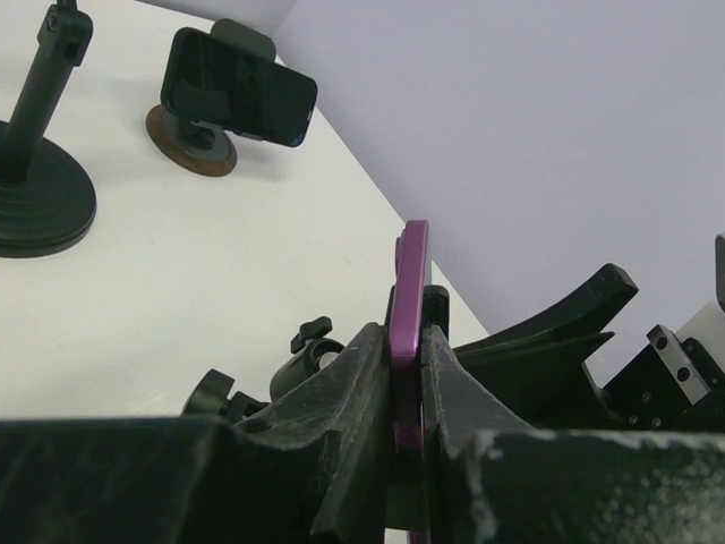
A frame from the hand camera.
With respect to the gripper tips, the lateral displacement of the phone at (232, 91) is 17.3 centimeters to the left.
Seen from the wrist camera, the gooseneck stand at (16, 204) is offset from the fingertips by 26.8 centimeters to the left.
